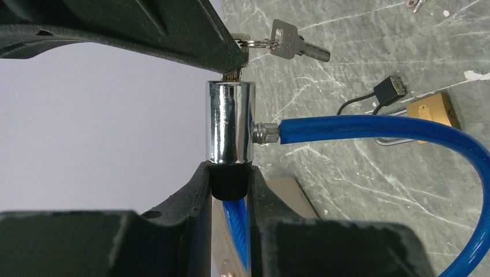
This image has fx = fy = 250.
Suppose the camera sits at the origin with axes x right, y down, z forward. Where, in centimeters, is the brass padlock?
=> [23.6, -3.8, 30.8]
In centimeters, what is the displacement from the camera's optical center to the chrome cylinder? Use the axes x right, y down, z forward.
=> [-0.6, -2.0, 11.0]
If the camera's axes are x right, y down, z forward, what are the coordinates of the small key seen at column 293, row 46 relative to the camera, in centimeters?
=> [2.5, -4.9, 12.9]
